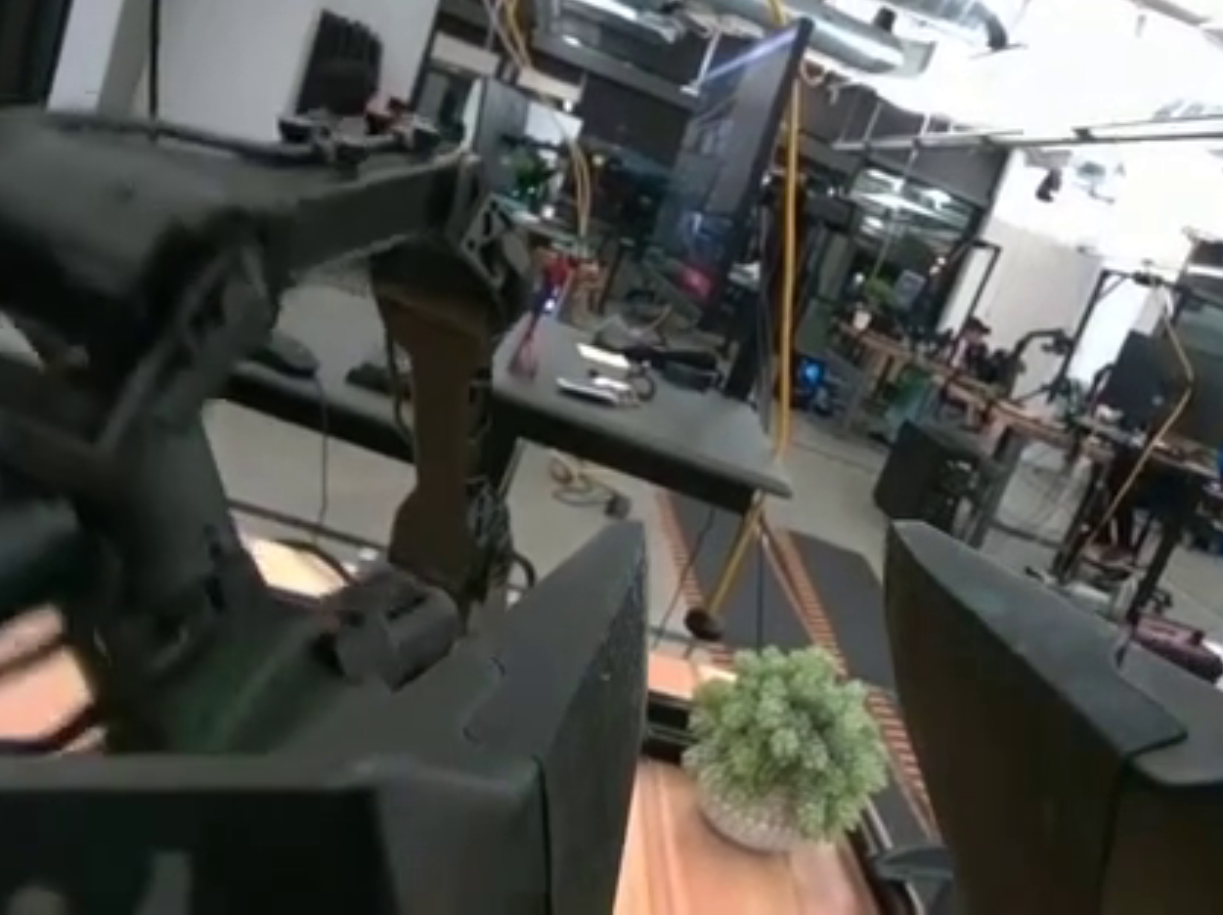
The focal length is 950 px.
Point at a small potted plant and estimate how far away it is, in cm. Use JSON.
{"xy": [781, 737], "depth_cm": 64.3}
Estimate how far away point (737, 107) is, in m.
1.28
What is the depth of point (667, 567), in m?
3.34
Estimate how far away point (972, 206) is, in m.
5.41
